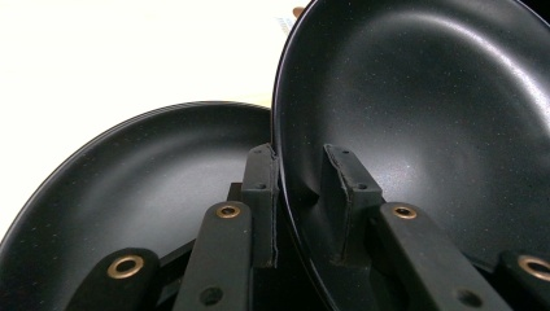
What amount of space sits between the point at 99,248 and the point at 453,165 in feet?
0.67

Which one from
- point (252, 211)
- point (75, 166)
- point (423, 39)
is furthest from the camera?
point (423, 39)

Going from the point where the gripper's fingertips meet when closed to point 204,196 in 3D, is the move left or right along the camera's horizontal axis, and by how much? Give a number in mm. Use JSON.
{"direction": "left", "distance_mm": 55}

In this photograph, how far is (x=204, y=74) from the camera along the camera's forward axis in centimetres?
26.3

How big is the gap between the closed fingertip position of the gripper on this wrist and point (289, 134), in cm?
1.6

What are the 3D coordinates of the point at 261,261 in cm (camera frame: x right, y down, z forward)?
(-0.3, 2.9, 7.7)

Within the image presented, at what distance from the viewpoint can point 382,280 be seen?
6.8 centimetres

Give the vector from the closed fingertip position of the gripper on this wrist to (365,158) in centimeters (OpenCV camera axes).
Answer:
(3.9, -0.5, 4.1)

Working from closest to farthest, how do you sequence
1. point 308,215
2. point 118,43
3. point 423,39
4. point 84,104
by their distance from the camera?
point 308,215 < point 423,39 < point 84,104 < point 118,43

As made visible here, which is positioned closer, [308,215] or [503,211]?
[308,215]

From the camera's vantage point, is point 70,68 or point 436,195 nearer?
point 436,195

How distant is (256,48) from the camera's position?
0.31m

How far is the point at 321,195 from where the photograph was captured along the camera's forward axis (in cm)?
10.8

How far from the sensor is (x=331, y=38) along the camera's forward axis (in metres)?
0.15

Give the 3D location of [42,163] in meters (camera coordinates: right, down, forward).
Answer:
(-0.144, 0.006, 0.173)

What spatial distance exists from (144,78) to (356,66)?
174 mm

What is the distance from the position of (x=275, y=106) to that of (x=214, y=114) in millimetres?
91

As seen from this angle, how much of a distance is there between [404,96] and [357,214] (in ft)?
0.41

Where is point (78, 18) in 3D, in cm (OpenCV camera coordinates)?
(-17.7, -12.4, 25.3)

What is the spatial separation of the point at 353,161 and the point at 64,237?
0.14 meters

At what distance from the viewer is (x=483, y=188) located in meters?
0.16

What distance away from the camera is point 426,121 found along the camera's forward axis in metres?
0.17

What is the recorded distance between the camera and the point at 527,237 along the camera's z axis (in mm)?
152

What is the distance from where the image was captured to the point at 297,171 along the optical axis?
0.11 metres

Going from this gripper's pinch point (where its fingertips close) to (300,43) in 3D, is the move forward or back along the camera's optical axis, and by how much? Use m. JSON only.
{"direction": "forward", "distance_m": 0.018}

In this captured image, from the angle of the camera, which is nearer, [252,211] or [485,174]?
[252,211]

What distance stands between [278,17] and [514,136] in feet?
0.97
